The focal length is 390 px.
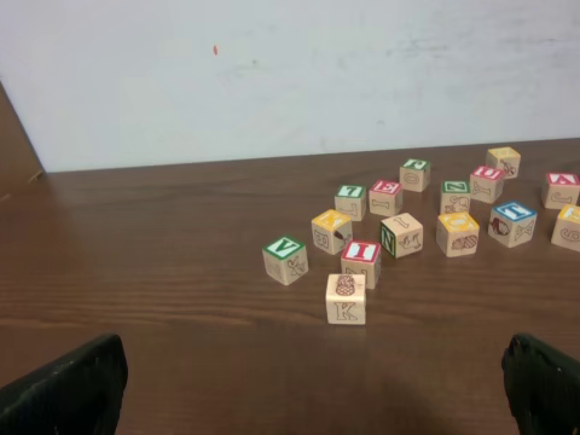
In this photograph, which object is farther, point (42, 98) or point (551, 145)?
point (42, 98)

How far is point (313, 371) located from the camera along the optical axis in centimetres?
28.4

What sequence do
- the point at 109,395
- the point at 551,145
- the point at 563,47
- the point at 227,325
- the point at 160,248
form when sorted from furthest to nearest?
the point at 551,145, the point at 563,47, the point at 160,248, the point at 227,325, the point at 109,395

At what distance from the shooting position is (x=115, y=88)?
0.614 metres

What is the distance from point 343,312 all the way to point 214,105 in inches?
16.39

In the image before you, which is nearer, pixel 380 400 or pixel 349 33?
pixel 380 400

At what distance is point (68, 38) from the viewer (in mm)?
584

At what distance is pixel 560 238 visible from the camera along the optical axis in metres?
0.354

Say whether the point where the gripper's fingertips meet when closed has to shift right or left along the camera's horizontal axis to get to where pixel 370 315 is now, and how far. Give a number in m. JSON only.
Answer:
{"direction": "right", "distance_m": 0.062}

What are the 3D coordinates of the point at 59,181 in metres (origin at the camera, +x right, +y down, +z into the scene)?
(-0.377, -0.058, 0.662)

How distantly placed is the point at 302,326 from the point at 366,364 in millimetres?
62

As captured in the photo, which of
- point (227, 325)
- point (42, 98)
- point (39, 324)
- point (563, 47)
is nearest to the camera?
point (227, 325)

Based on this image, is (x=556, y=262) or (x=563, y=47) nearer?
(x=556, y=262)

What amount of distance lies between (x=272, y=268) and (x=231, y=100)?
0.327m

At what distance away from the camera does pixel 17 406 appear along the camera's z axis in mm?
65

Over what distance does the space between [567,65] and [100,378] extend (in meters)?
0.641

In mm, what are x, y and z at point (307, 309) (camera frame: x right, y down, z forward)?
(15, 79, 337)

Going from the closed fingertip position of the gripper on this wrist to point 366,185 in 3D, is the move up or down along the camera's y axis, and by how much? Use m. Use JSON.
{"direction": "up", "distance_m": 0.076}

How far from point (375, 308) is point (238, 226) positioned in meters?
0.203

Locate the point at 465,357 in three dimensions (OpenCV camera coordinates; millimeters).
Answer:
(126, 100, 274)

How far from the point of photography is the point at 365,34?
1.720ft

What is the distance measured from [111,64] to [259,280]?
43.0 centimetres

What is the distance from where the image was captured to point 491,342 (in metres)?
0.281

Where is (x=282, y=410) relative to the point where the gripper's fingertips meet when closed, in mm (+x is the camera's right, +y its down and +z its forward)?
(-9, 95, 167)

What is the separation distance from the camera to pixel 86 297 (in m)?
0.393

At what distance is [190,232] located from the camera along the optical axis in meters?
0.471

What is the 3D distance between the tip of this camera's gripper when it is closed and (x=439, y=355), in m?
0.221
